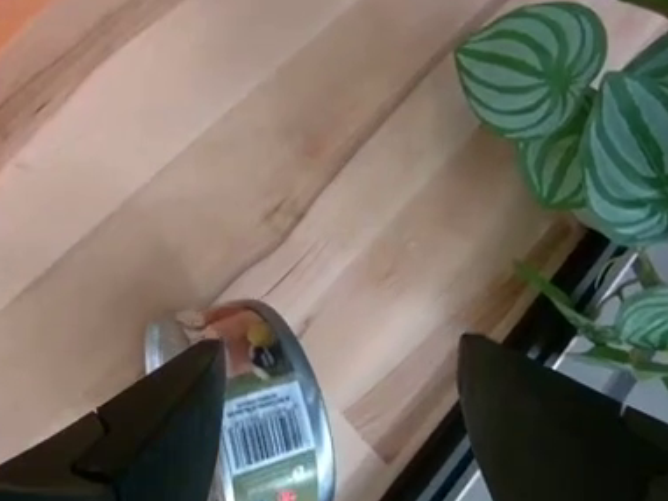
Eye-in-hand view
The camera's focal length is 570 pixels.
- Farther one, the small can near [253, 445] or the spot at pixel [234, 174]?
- The spot at pixel [234, 174] is farther.
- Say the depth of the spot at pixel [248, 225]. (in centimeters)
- Approximately 24.4cm.
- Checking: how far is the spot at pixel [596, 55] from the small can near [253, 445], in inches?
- My estimate is 7.8in.
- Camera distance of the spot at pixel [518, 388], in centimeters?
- Somewhere near 8.4cm.
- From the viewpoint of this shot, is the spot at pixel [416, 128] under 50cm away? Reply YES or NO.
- YES.
